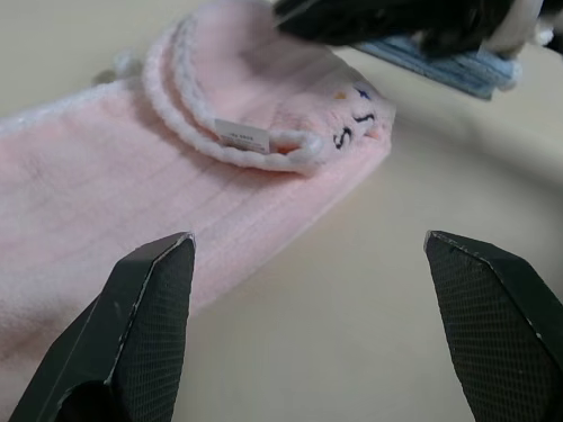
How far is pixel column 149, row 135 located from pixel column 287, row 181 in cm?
roughly 6.5 cm
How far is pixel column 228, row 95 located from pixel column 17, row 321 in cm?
roughly 13.2 cm
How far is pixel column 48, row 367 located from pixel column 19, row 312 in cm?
roughly 8.1 cm
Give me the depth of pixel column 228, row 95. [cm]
roughly 21.0 cm
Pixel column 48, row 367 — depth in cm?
roughly 6.0 cm
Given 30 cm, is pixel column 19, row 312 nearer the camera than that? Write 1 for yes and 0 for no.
1
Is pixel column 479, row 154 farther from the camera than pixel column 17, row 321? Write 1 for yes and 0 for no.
1
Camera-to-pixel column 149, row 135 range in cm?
roughly 19.6 cm
